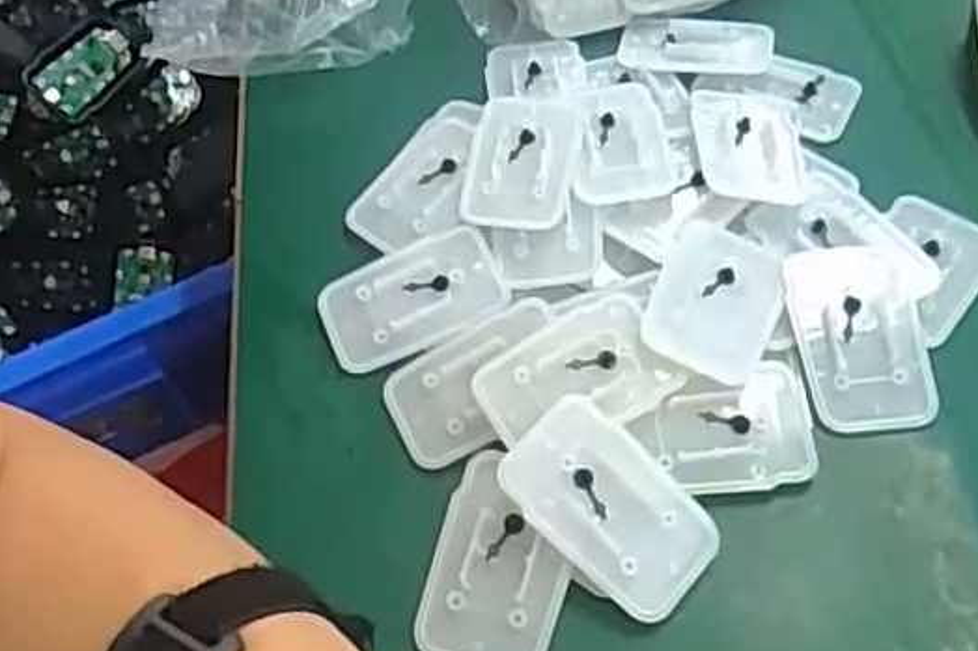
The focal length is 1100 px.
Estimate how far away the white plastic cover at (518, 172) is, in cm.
45.7
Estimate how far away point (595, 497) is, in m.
0.35
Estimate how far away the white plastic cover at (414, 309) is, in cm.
42.7
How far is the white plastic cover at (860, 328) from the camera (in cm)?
40.2
